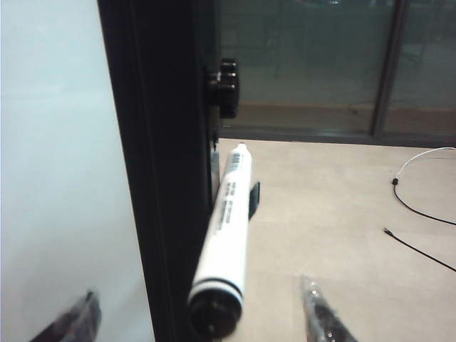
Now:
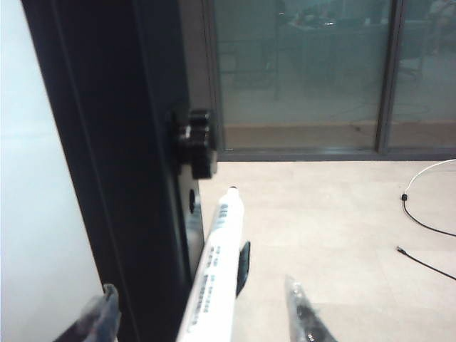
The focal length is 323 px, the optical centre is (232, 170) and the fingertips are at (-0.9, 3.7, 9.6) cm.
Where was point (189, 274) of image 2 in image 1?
[211, 200]
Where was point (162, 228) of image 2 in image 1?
[194, 157]
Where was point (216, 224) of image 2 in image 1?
[230, 167]
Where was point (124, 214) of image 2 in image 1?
[164, 144]
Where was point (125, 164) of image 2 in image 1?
[170, 100]
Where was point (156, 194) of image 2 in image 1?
[192, 127]
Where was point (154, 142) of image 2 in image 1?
[196, 82]
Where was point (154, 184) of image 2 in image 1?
[192, 119]
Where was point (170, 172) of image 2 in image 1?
[203, 110]
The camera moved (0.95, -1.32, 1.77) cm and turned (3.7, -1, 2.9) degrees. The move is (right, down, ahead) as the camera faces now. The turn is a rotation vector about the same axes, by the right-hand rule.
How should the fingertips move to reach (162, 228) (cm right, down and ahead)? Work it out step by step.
Same point in image 1: (194, 157)
Lens distortion: small
With the camera's turn undone = (194, 157) rotated by (-3.7, 1, -2.9) degrees = (200, 180)
Shift in y = 180 − 228 = -48 px
Pixels from centre = 180 − 170 = 10 px
Depth = (focal length × move down − pixels from centre × move ahead) / shift = (323 × (-1.32) − 10 × 1.77) / (-48) = (-426.36 − 17.7) / (-48) = -444.06 / (-48) = 9.3 cm
Right of the camera = (x − centre x) × depth / focal length = (162 − 232) × 9.3 / 323 = -2.0 cm
Down from the camera = (y − centre y) × depth / focal length = (228 − 170) × 9.3 / 323 = 1.7 cm
From the fingertips = (right, down, depth) − fingertips = (-2.0, 1.7, 9.3) − (-0.9, 3.7, 9.6) = (-1.1, -2.0, -0.3) cm
Between the fingers? no
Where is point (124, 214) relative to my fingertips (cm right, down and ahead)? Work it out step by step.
Same point in image 1: (164, 144)
Lens distortion: small
With the camera's turn undone = (164, 144) rotated by (-3.7, 1, -2.9) degrees = (169, 168)
Shift in y = 168 − 214 = -46 px
Pixels from centre = 168 − 170 = -2 px
Depth = (focal length × move down − pixels from centre × move ahead) / shift = (323 × (-1.32) − (-2) × 1.77) / (-46) = (-426.36 − (-3.54)) / (-46) = -422.82 / (-46) = 9.2 cm
Right of the camera = (x − centre x) × depth / focal length = (124 − 232) × 9.2 / 323 = -3.1 cm
Down from the camera = (y − centre y) × depth / focal length = (214 − 170) × 9.2 / 323 = 1.3 cm
From the fingertips = (right, down, depth) − fingertips = (-3.1, 1.3, 9.2) − (-0.9, 3.7, 9.6) = (-2.2, -2.4, -0.4) cm
Between the fingers? no
